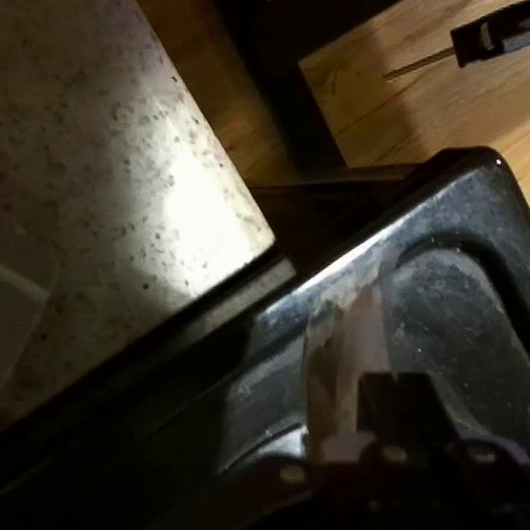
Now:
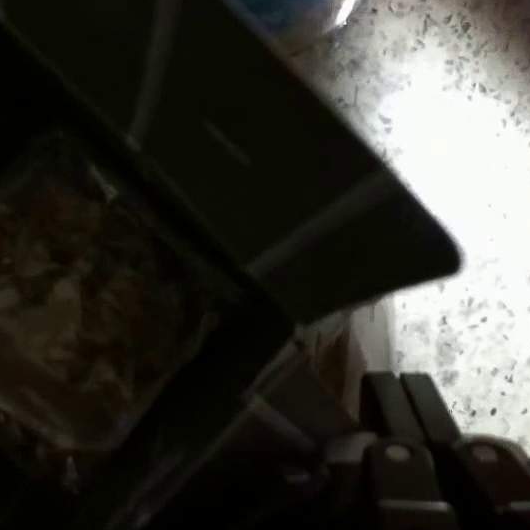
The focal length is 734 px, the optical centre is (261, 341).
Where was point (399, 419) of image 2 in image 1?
on the gripper
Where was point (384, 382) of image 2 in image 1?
on the gripper
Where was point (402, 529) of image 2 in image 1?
on the gripper
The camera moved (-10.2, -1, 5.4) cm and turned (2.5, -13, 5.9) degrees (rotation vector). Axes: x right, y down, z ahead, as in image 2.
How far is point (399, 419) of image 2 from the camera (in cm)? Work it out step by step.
Match in image 1: it moves with the camera, so can't triangulate
Estimated depth: about 14.4 cm
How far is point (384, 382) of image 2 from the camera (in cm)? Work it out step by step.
Match in image 1: it moves with the camera, so can't triangulate
Estimated depth: about 15.8 cm
